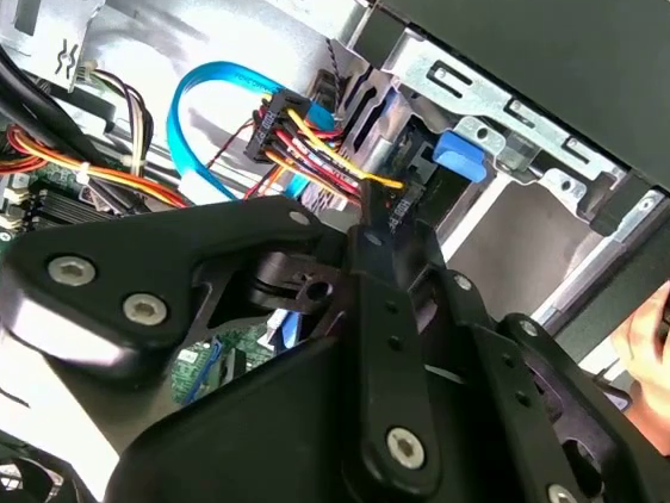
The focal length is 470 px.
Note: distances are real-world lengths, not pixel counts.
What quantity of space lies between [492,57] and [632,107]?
0.043m

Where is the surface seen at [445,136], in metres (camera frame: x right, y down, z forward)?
(0.033, -0.035, 0.141)

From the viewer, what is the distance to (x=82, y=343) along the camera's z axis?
2.63 inches

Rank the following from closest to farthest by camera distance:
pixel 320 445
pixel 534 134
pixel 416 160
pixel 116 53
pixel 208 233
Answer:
pixel 320 445
pixel 208 233
pixel 534 134
pixel 416 160
pixel 116 53

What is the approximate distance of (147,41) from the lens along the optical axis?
267 millimetres

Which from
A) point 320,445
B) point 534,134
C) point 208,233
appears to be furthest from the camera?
point 534,134

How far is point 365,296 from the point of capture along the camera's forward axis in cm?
9.3

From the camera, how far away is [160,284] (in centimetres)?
7.6

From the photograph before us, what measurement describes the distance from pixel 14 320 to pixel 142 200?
186 mm

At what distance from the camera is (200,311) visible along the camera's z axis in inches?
3.86

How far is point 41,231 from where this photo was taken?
2.93 inches

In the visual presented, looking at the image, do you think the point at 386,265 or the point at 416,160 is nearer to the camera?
the point at 386,265

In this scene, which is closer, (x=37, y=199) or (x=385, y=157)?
(x=385, y=157)

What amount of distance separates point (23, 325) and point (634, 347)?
0.445 metres

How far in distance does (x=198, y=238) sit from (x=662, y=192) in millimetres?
139

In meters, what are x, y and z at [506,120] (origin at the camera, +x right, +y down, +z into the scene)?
(0.047, -0.036, 0.128)

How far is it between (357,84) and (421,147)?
0.321 feet

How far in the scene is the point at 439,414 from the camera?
8.4 centimetres

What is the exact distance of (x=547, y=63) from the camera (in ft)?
0.381

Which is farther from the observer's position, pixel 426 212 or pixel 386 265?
pixel 426 212

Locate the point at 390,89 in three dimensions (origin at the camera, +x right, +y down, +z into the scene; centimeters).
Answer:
(2.1, -6.2, 18.0)

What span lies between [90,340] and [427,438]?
0.050m

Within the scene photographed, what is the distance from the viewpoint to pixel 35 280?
0.067 m
